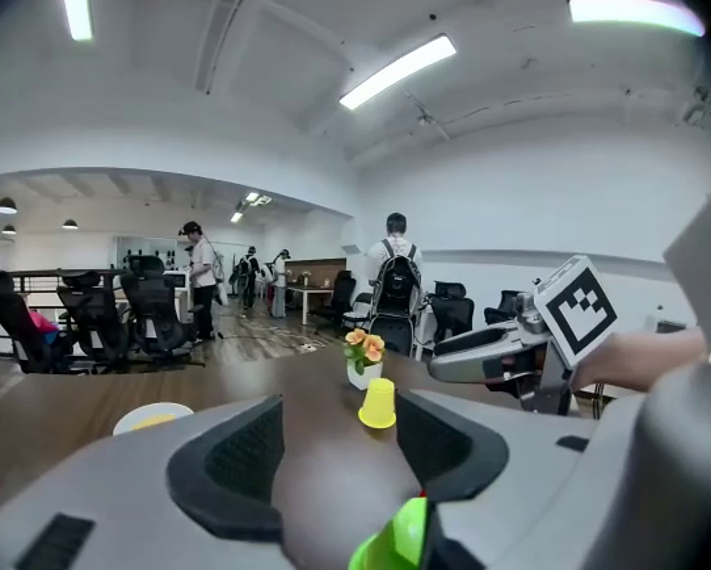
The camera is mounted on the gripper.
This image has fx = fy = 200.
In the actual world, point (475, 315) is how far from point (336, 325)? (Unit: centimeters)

~232.1 centimeters

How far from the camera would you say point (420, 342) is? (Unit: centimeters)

~230.7 centimeters

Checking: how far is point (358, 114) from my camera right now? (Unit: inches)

~90.1 inches

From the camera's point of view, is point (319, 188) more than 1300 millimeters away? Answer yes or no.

yes

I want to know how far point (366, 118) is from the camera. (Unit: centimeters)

~235.8 centimeters

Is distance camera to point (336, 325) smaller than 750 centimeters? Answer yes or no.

yes

